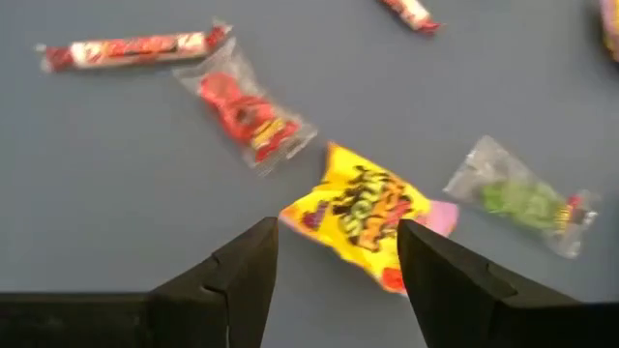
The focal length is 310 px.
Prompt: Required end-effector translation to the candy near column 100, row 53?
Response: 11.5cm left / 5.8cm up / 6.9cm forward

